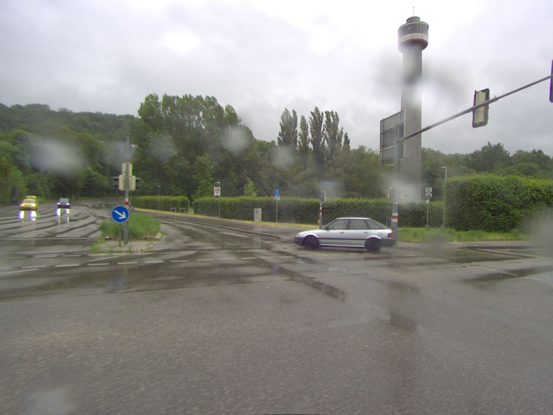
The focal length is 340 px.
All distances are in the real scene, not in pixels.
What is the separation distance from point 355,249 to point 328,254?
109 cm

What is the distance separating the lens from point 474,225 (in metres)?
24.2

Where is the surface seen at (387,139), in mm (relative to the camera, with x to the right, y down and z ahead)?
(6159, -3603, 18513)

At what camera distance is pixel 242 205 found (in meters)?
40.4

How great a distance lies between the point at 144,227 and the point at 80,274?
5621 millimetres

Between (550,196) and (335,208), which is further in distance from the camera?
(335,208)

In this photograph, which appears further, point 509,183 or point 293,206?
point 293,206

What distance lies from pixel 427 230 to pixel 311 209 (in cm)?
1539

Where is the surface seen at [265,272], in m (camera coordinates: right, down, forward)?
(-0.91, 5.20, 28.36)

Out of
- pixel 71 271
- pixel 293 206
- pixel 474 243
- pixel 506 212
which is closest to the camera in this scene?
pixel 71 271

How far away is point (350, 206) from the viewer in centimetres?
3268

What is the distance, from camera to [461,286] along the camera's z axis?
2400cm

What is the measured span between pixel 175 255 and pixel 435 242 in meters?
13.6

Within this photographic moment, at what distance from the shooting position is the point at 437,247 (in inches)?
719

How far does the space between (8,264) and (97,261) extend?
342 cm

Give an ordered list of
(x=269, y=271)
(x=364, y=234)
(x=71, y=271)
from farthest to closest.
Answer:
(x=269, y=271) → (x=364, y=234) → (x=71, y=271)

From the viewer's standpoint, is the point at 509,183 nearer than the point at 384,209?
Yes

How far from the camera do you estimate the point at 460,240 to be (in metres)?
19.1

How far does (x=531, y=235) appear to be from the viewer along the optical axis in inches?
803

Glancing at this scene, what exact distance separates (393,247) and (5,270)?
12918 mm

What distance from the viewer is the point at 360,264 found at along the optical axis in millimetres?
13336

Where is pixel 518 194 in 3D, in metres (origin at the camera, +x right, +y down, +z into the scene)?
(17.30, -0.87, 23.54)

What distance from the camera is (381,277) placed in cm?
1306
